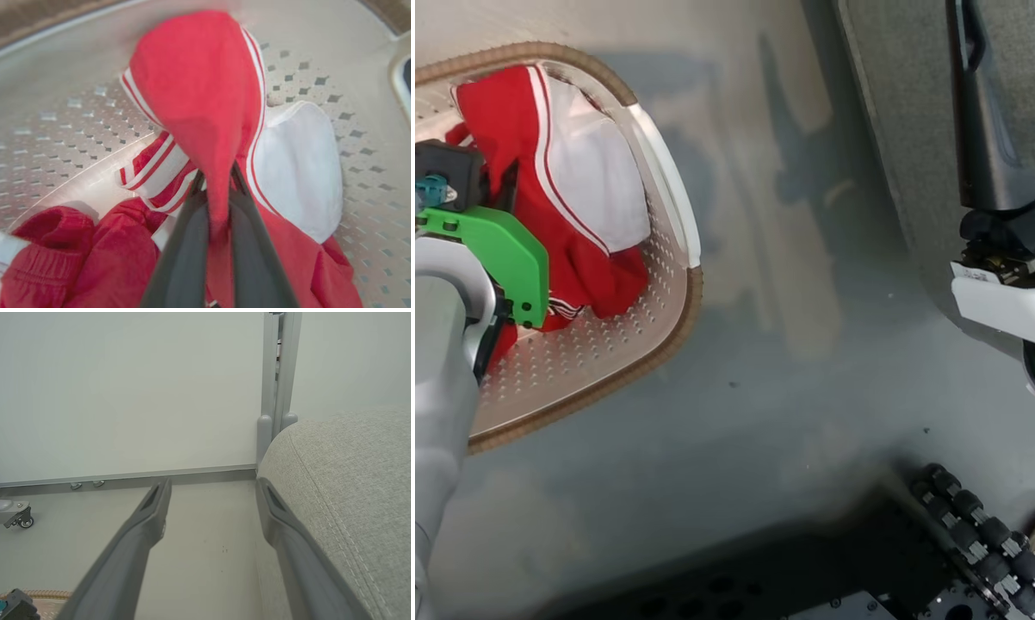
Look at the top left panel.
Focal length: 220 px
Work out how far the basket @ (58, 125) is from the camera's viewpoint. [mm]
109 millimeters.
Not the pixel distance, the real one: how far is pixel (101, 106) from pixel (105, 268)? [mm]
102 millimeters.
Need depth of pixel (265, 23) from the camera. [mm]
101 millimeters.
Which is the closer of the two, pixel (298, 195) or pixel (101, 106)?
Pixel (101, 106).
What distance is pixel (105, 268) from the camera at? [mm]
142 millimeters.
